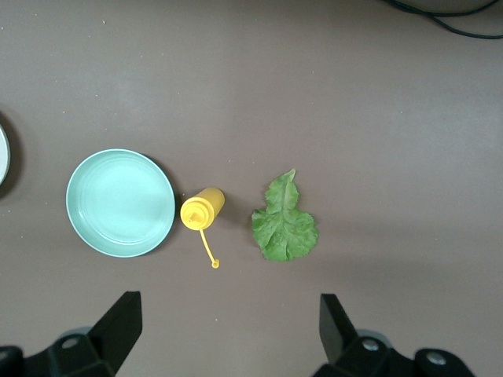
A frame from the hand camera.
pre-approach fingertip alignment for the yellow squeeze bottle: left: 6 cm; up: 1 cm
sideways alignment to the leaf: right: 7 cm
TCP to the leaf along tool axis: 39 cm
